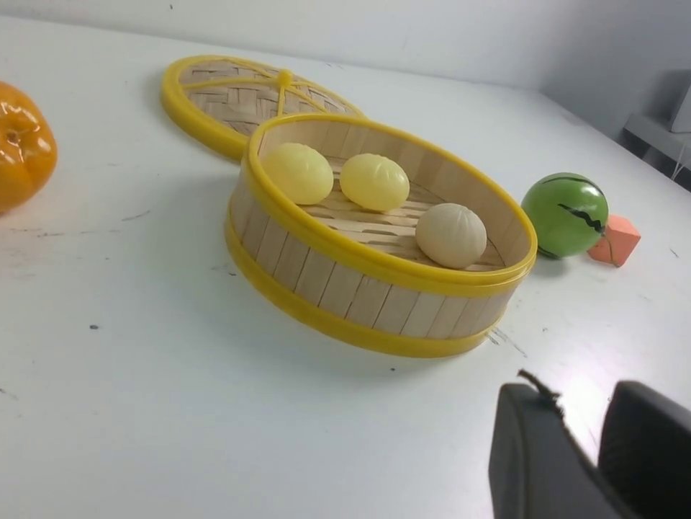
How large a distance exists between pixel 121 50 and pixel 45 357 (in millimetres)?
464

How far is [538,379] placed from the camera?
45.2 cm

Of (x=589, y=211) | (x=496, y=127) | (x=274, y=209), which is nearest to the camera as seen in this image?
(x=274, y=209)

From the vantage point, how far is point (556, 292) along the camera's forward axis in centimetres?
56.8

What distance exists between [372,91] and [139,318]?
58.9 centimetres

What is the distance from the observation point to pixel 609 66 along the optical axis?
4.127 ft

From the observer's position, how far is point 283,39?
85.4 centimetres

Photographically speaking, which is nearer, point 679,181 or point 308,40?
point 308,40

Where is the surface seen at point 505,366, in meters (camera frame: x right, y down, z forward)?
(0.110, 0.074, 0.452)

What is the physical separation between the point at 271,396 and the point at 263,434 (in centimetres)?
2.7

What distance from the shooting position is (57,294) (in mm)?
362

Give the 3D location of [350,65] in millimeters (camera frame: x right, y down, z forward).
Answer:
(6, -278, 938)

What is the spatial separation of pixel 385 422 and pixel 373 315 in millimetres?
68

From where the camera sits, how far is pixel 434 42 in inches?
39.21

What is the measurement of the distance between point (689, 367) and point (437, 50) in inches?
25.06

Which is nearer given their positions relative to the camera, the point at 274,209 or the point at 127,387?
the point at 127,387

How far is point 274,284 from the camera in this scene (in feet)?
1.378

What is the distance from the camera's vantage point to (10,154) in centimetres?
37.0

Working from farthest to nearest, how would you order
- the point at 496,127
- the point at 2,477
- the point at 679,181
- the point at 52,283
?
the point at 679,181 → the point at 496,127 → the point at 52,283 → the point at 2,477

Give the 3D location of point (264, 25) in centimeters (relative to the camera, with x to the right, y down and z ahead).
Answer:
(-10.3, -29.6, 82.6)

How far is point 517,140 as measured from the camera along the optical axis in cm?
91.1

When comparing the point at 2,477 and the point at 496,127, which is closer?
the point at 2,477

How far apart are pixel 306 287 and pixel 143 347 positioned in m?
0.108
